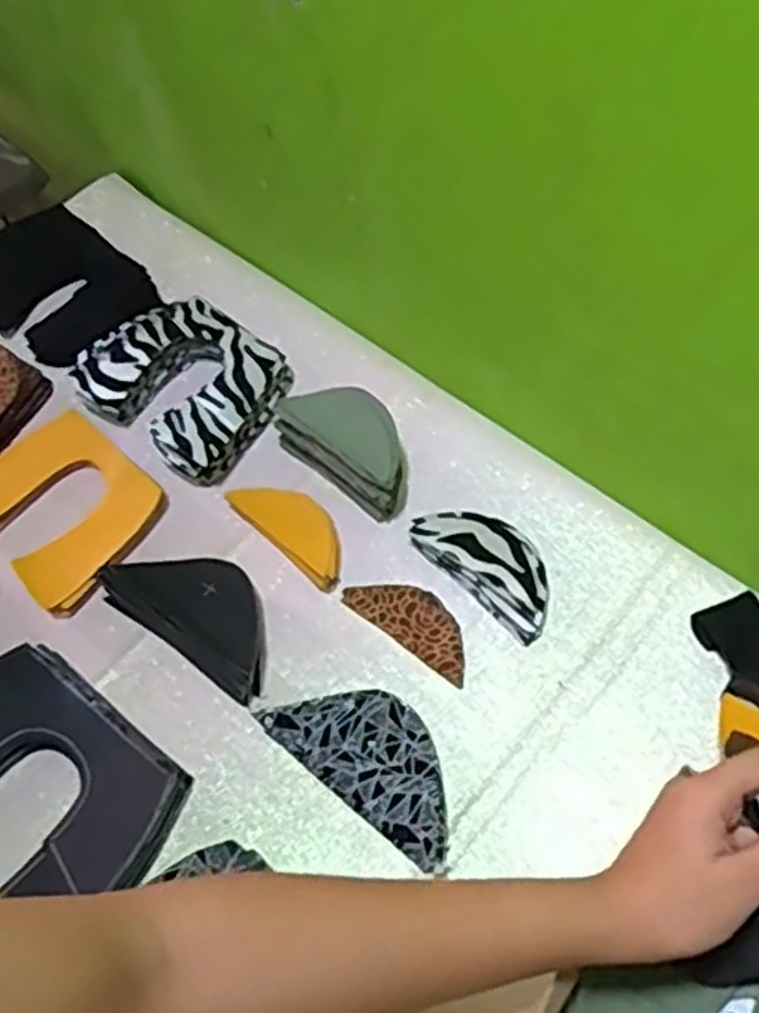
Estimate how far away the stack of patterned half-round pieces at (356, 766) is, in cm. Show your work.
Edges: (261, 710), (443, 870)
True span ≈ 16.2 cm
Apparent span = √((443 - 261)² + (870 - 710)²) = 242 px
Focal length ≈ 880 px
Distance = focal length × true span / apparent span = 880 × 16.2 / 242 = 58.9 cm
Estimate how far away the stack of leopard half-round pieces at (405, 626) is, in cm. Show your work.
Edges: (344, 588), (464, 677)
True span ≈ 10.9 cm
Apparent span = √((464 - 344)² + (677 - 588)²) = 149 px
Distance = focal length × true span / apparent span = 880 × 10.9 / 149 = 64.4 cm
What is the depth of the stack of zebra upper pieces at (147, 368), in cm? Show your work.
Edges: (106, 333), (256, 441)
True span ≈ 15.4 cm
Apparent span = √((256 - 106)² + (441 - 333)²) = 185 px
Distance = focal length × true span / apparent span = 880 × 15.4 / 185 = 73.3 cm
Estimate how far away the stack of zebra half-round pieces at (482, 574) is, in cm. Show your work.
Edges: (413, 519), (542, 632)
True span ≈ 12.7 cm
Apparent span = √((542 - 413)² + (632 - 519)²) = 171 px
Distance = focal length × true span / apparent span = 880 × 12.7 / 171 = 65.4 cm
